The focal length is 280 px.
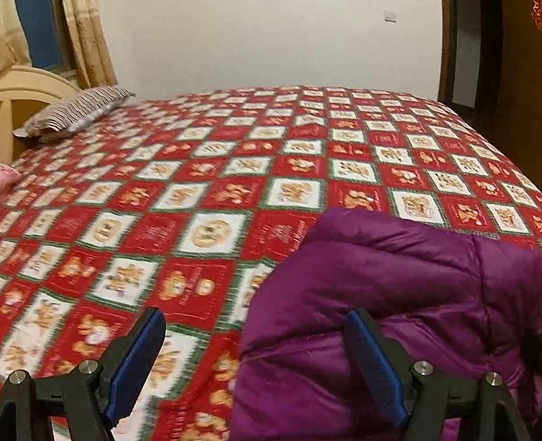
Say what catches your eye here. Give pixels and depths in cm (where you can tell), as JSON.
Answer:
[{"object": "striped pillow", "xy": [72, 111], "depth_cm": 79.4}, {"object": "purple padded jacket", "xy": [394, 308]}]

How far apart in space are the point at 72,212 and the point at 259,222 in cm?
33.1

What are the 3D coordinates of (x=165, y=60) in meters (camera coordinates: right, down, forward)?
(-0.715, -1.136, 1.584)

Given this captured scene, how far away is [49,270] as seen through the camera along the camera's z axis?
0.274 meters

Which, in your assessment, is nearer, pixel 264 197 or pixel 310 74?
pixel 264 197

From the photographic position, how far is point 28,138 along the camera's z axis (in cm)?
78.0

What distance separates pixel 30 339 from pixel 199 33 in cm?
188.7

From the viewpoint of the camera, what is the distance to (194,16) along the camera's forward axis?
1.384 metres

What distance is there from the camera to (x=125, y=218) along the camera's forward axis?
35.5cm

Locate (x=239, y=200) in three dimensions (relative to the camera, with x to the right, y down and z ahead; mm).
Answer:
(-43, -27, 370)

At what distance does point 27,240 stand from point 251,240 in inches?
15.18

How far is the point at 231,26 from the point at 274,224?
1.700 metres

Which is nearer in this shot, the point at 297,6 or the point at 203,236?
the point at 203,236

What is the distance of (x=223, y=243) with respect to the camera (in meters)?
0.306

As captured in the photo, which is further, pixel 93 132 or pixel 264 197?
pixel 93 132

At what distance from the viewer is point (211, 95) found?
92.2 cm

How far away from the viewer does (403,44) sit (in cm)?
141.0

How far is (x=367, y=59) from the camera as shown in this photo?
5.017 feet
